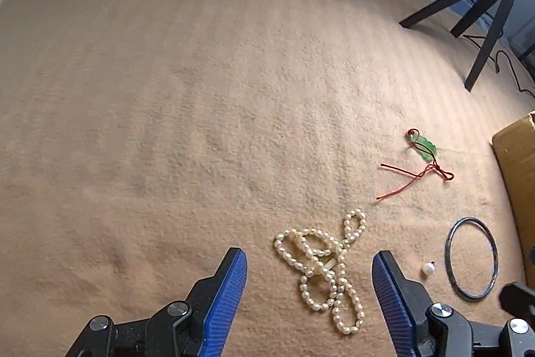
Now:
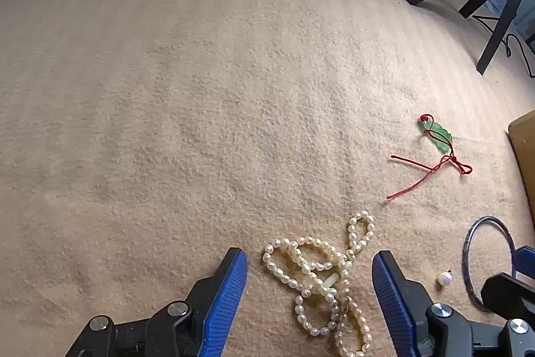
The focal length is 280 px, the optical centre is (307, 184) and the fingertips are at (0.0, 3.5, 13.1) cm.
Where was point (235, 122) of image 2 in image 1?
[251, 135]
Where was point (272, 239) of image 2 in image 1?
[282, 229]
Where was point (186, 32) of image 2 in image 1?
[206, 55]
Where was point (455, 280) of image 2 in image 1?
[438, 271]
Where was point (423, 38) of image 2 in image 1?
[413, 59]
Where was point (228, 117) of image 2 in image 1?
[245, 131]
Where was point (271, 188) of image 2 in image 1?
[281, 188]
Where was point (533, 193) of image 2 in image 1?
[515, 197]
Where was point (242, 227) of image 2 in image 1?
[257, 219]
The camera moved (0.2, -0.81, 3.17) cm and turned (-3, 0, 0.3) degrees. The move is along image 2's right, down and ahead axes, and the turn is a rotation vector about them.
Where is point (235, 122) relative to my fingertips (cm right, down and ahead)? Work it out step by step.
In image 1: (251, 135)
Lens distortion: too large to triangulate
Depth by eye ≈ 14.2 cm
Right of the camera ≈ -3.8 cm
Down from the camera ≈ -3.2 cm
From the fingertips = (right, down, depth) - fingertips = (-3.8, -3.2, 14.2) - (0.0, 3.5, 13.1) = (-3.8, -6.7, 1.1) cm
Between the fingers? no
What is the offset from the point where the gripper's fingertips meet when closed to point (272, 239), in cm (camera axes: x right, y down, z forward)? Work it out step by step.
In image 1: (282, 229)
Lens distortion: small
Without the rotation = (282, 229) rotated by (3, 0, -0.3) degrees = (282, 214)
Disparity in y = 214 - 239 = -25 px
Pixels from centre = 214 - 184 = 30 px
Depth = (focal length × move down - pixels from centre × move ahead) / disparity = (280 × (-0.81) - 30 × 3.17) / (-25) = (-226.8 - 95.1) / (-25) = -321.9 / (-25) = 12.9 cm
Right of the camera = (x - centre x) × depth / focal length = (272 - 307) × 12.9 / 280 = -1.6 cm
Down from the camera = (y - centre y) × depth / focal length = (239 - 184) × 12.9 / 280 = 2.5 cm
From the fingertips = (right, down, depth) - fingertips = (-1.6, 2.5, 12.9) - (0.0, 3.5, 13.1) = (-1.6, -1.0, -0.2) cm
Between the fingers? yes
